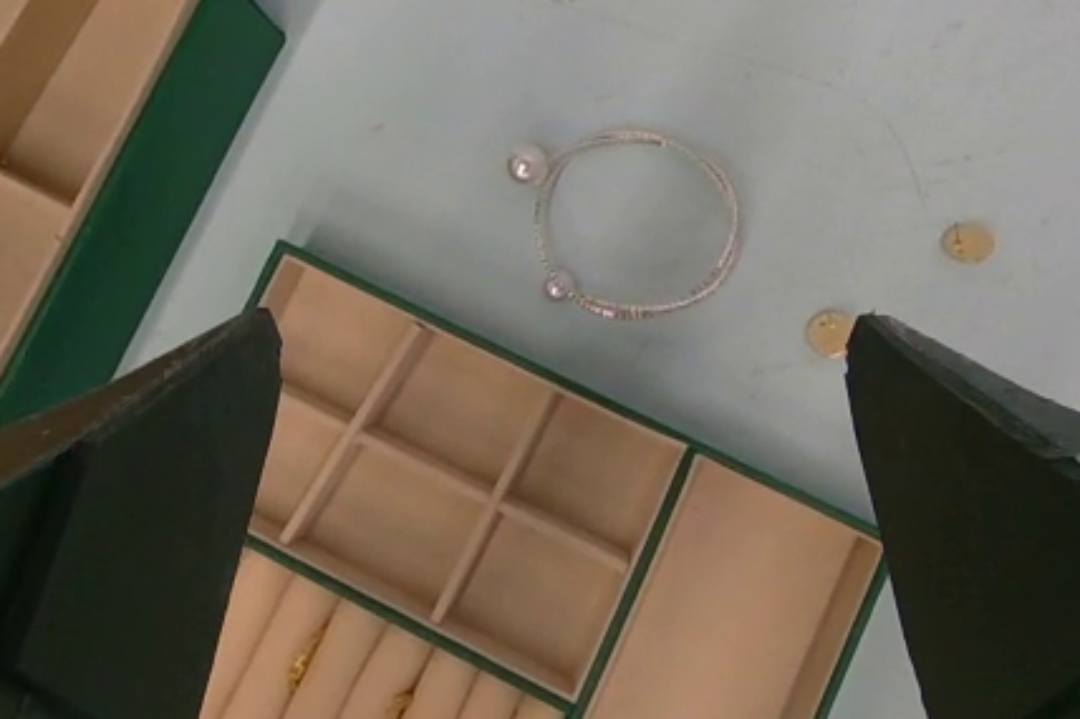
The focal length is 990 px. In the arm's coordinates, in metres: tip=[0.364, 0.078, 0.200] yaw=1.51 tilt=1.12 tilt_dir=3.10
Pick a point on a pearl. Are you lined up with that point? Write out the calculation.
Pearl: pixel (526, 165)
Spot straight below the gripper: (589, 400)
Error right in the image ≈ -0.022 m
Error up in the image ≈ 0.080 m
Image right, in the arm's axes = (cos(yaw), sin(yaw)) = (cos(1.51), sin(1.51)) = (0.061, 0.998)
Image up, in the arm's axes = (-sin(yaw), cos(yaw)) = (-0.998, 0.061)
Move = error right * image right + error up * image up = -0.022 * (0.061, 0.998) + 0.080 * (-0.998, 0.061) = (-0.081, -0.017) m
Target = tip + move = (0.364, 0.078) + (-0.081, -0.017) = (0.283, 0.061) m
Length of the move = sqrt((-0.081)^2 + (-0.017)^2) = 0.083 m
Lined up (within 0.02 m)? 0.083 >= 0.02, so no
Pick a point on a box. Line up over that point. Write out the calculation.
Box: pixel (11, 54)
Spot straight below the gripper: (589, 400)
Error right in the image ≈ -0.193 m
Error up in the image ≈ 0.114 m
Image right, in the arm's axes = (cos(yaw), sin(yaw)) = (cos(1.51), sin(1.51)) = (0.061, 0.998)
Image up, in the arm's axes = (-sin(yaw), cos(yaw)) = (-0.998, 0.061)
Move = error right * image right + error up * image up = -0.193 * (0.061, 0.998) + 0.114 * (-0.998, 0.061) = (-0.126, -0.186) m
Target = tip + move = (0.364, 0.078) + (-0.126, -0.186) = (0.238, -0.108) m
Length of the move = sqrt((-0.126)^2 + (-0.186)^2) = 0.225 m
Lined up before moving (within 0.02 m)? 0.225 >= 0.02, so no
